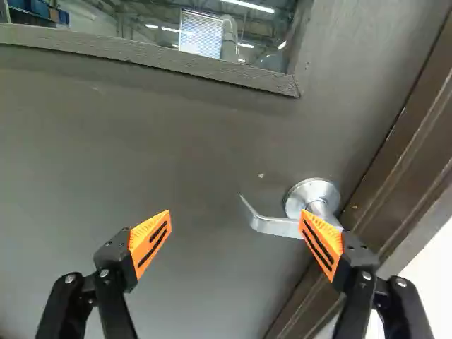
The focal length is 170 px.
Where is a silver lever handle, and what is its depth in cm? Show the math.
Pixel: (316, 195)
Edges: (288, 190), (299, 238)
Apparent span = √((299 - 288)² + (238 - 190)²) = 49 px
True span ≈ 7.3 cm
Depth = focal length · true span / apparent span = 170 · 7.3 / 49 = 25.3 cm
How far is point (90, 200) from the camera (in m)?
0.270
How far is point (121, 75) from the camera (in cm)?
19.4
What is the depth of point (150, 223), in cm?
15.4
